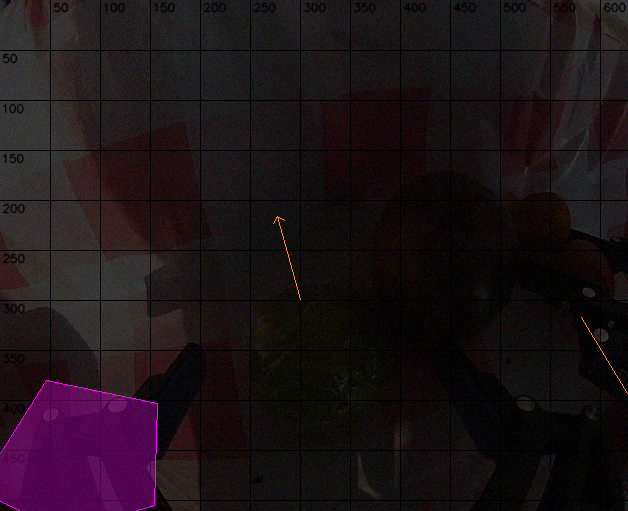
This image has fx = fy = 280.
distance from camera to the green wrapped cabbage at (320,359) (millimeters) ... 85
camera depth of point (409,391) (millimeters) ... 103
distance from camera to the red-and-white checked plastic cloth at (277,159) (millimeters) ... 105
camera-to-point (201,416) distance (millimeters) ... 102
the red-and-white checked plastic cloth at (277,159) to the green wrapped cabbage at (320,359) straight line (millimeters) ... 75
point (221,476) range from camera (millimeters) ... 86
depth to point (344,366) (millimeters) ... 86
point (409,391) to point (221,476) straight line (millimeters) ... 89
